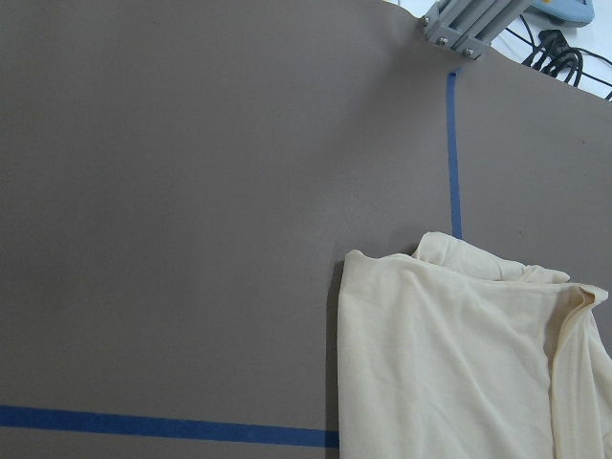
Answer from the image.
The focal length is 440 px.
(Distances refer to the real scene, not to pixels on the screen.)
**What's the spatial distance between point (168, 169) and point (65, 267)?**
roughly 91 mm

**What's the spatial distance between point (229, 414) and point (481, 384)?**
roughly 194 mm

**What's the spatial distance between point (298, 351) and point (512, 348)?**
roughly 185 mm

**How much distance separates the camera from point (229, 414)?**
I'd estimate 270 mm.

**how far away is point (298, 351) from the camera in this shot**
Depth: 299 mm.

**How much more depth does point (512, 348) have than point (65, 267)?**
Just about 100 mm.

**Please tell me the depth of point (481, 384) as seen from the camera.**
Maybe 341 mm.

